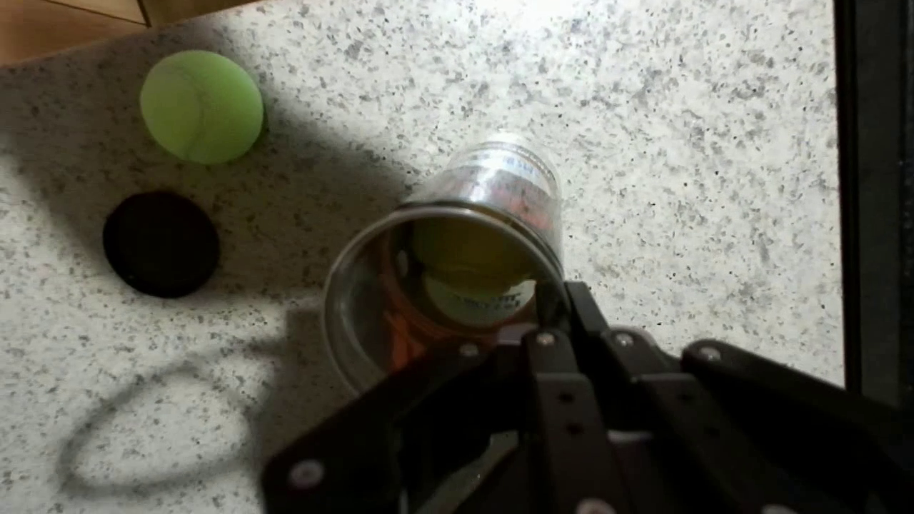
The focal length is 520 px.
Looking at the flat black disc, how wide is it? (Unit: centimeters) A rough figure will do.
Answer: around 8 cm
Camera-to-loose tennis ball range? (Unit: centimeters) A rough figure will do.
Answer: around 30 cm
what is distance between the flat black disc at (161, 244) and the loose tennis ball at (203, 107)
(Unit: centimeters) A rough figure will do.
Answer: around 13 cm
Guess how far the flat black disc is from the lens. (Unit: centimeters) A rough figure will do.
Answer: around 37 cm
